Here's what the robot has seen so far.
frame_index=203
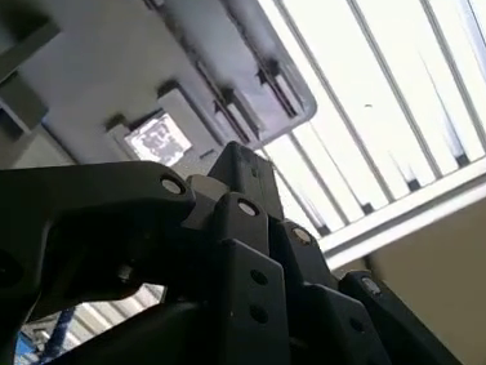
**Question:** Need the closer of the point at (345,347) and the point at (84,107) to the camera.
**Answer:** point at (345,347)

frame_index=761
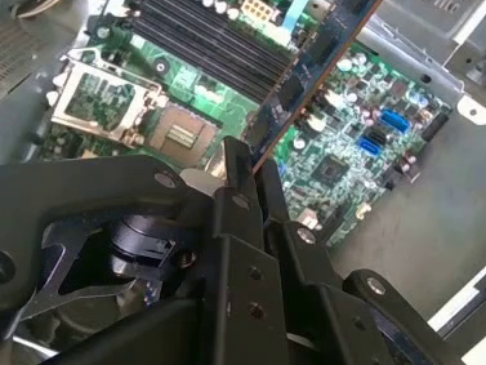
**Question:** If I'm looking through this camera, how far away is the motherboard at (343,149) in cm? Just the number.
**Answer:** 38.3

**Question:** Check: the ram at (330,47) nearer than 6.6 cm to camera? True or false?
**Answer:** False

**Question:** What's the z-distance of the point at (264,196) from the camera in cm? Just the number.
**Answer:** 13.8

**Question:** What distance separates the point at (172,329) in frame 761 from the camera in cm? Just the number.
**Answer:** 7.9

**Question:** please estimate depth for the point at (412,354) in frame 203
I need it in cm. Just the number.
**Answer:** 9.9

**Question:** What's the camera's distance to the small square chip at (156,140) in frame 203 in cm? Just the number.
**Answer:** 36.0

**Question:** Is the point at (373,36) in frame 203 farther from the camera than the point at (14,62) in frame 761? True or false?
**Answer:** True

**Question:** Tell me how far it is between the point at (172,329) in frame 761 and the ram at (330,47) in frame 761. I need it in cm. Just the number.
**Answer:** 9.4

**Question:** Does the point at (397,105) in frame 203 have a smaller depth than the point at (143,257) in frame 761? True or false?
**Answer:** False

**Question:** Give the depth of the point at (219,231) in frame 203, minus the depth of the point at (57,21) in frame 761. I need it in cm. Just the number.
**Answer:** -23.3

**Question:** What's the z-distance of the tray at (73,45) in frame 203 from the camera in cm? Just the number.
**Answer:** 33.1

